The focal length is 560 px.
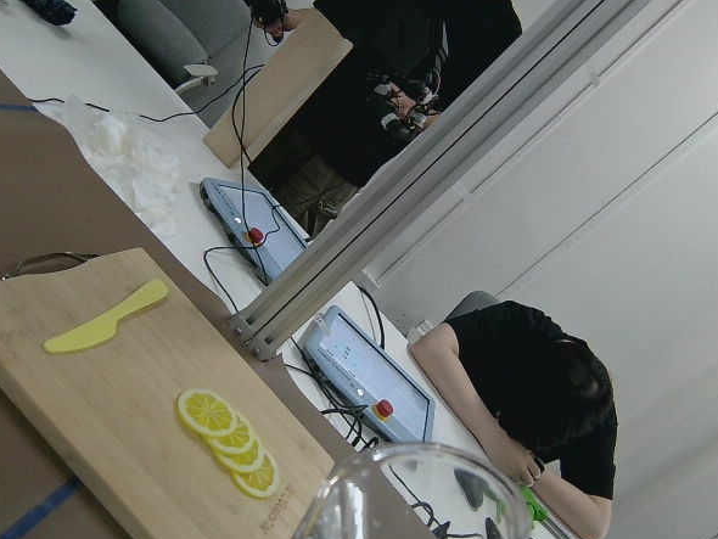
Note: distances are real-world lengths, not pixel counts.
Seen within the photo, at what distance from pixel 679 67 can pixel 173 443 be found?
2.371 metres

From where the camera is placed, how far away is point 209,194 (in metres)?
1.085

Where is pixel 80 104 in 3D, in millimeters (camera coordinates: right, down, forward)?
(-476, -283, 969)

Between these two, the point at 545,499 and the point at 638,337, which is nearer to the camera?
the point at 545,499

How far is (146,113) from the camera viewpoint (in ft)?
3.895

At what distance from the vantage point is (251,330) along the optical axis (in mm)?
668

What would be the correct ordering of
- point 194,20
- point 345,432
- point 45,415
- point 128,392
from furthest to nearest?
point 194,20 > point 345,432 > point 128,392 > point 45,415

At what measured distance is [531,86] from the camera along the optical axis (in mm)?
547

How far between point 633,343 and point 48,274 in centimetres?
245.8

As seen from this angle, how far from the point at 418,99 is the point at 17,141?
815mm

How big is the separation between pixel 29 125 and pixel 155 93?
26.68 inches

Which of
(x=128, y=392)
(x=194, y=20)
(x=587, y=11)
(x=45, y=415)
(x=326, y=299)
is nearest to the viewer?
(x=45, y=415)

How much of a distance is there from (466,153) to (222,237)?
23.69 inches

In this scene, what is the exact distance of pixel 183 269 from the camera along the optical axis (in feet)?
2.280

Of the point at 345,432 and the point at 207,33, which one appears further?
the point at 207,33

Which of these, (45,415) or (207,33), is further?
(207,33)

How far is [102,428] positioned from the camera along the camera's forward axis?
1.448 ft

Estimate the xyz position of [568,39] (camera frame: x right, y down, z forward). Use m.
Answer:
(0.199, -0.218, 0.529)

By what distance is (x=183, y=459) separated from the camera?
478mm

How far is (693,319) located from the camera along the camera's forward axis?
2.362 m

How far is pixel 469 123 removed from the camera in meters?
0.567

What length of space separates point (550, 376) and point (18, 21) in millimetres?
1284

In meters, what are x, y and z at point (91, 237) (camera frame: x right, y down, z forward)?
(-0.291, -0.035, 0.618)
